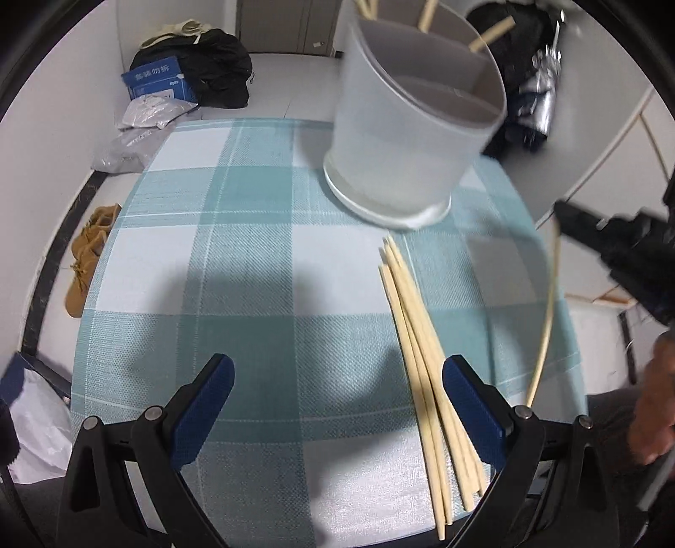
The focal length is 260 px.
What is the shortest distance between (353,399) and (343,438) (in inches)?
0.91

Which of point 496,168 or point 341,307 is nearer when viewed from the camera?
point 341,307

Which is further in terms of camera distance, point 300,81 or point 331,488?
point 300,81

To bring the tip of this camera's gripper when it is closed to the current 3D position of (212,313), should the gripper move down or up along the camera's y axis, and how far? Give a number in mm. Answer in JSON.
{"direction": "up", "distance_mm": 19}

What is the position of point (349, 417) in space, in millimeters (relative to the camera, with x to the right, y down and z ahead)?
(7, 72, 132)

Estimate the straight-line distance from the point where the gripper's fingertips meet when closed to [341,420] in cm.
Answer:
3.9

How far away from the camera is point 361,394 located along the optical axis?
13.9 centimetres

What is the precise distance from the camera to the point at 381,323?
0.162 m

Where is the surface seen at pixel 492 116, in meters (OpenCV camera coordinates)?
(0.097, -0.107, 0.114)

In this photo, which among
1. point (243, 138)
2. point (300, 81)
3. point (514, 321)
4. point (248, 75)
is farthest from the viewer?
point (300, 81)

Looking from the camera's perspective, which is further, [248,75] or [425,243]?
[248,75]

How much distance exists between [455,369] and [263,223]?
15.6 centimetres

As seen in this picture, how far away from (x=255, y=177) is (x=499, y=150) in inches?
18.46

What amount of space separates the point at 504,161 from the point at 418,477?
57.8 centimetres

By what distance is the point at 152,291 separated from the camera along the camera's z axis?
0.142 m

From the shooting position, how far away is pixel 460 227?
0.217m

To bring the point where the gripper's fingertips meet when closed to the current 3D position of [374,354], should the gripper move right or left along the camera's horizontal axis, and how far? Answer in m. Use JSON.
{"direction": "right", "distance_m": 0.023}

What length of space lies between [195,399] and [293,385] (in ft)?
0.227

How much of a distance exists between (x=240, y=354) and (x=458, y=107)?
19.5cm

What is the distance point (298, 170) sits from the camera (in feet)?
0.702

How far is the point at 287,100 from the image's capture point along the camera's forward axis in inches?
41.96

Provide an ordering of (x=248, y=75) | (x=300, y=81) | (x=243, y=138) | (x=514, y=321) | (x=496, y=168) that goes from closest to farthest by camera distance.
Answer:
(x=514, y=321) → (x=243, y=138) → (x=496, y=168) → (x=248, y=75) → (x=300, y=81)

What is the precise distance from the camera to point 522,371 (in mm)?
161

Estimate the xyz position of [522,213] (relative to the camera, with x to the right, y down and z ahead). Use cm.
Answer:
(23.3, -9.3, 25.6)

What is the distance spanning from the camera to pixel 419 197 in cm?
16.8

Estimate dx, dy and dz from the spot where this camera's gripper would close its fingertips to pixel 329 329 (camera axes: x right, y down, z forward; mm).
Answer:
(-4, -9, 24)

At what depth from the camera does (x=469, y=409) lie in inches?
3.15
